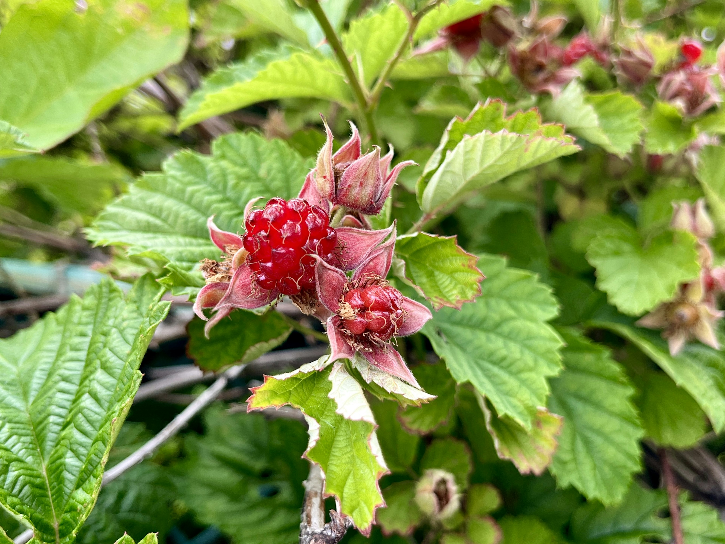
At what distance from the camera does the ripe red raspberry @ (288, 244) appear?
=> The distance between the lens and the ripe red raspberry @ (288, 244) is 3 inches.
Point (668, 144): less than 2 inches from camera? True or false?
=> False.
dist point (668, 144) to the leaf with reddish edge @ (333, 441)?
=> Taking depth into account, point (668, 144) and the leaf with reddish edge @ (333, 441) are 4 inches apart.
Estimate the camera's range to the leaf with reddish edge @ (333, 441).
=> The leaf with reddish edge @ (333, 441) sits 3 inches from the camera.
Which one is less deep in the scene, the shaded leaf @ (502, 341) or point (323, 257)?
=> Weighing the shaded leaf @ (502, 341) against point (323, 257) for camera distance, the nearer is point (323, 257).
